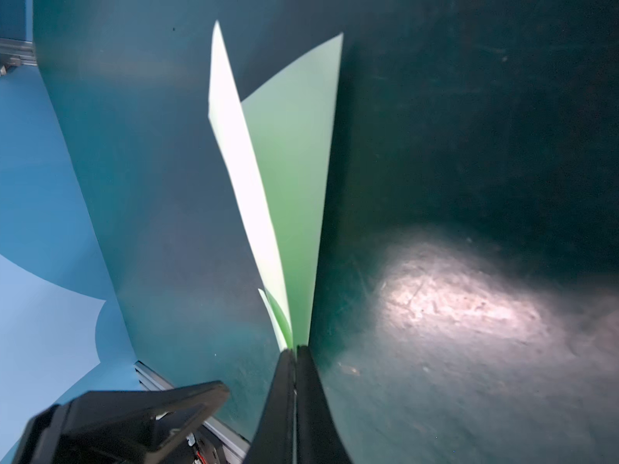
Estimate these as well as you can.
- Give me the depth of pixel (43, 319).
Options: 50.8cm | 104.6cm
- 50.8cm
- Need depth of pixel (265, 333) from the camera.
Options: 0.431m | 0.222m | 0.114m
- 0.222m
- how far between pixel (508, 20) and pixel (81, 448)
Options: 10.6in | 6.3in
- 10.6in
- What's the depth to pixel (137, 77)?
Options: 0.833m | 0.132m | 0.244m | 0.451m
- 0.244m
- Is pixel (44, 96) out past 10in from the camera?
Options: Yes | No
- Yes
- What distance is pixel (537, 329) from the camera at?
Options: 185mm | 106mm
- 106mm
